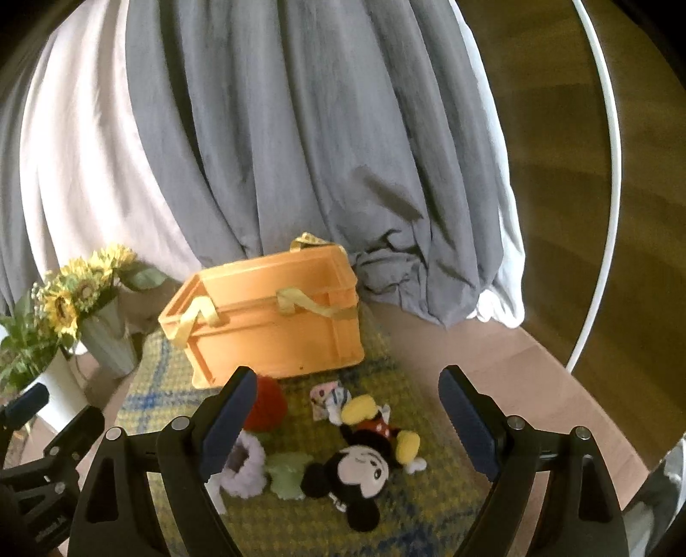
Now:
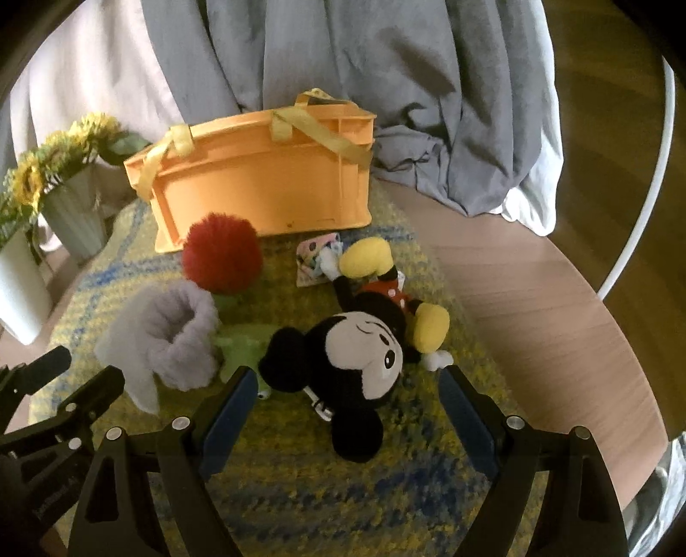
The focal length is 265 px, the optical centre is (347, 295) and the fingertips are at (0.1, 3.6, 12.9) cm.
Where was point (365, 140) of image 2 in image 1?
[351, 303]
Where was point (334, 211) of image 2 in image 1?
[334, 357]
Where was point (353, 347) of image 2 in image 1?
[354, 472]
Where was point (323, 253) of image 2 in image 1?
[330, 403]
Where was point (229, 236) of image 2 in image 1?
[261, 395]
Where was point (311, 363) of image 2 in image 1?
[330, 481]
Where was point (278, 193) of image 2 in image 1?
[288, 347]
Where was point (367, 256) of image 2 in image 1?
[359, 410]
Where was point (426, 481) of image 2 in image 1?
[411, 540]
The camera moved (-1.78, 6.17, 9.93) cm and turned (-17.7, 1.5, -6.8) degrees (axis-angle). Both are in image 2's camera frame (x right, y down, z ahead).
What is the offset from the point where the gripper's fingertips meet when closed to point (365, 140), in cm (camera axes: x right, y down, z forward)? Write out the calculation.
In image 1: (351, 303)
Lens distortion: too large to triangulate
Depth ~ 23.6 cm
Right of the camera ~ 1.8 cm
Down from the camera ~ -15.7 cm
From the fingertips = (right, down, depth) - fingertips = (1.8, -15.7, 23.6) - (0.1, 3.6, 12.9) = (1.7, -19.3, 10.7) cm
Between the fingers? no
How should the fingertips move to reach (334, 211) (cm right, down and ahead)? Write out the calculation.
In image 1: (334, 357)
Lens distortion: too large to triangulate
Depth ~ 30.3 cm
Right of the camera ~ -1.5 cm
Down from the camera ~ -9.9 cm
From the fingertips = (right, down, depth) - fingertips = (-1.5, -9.9, 30.3) - (0.1, 3.6, 12.9) = (-1.6, -13.5, 17.4) cm
Between the fingers? no
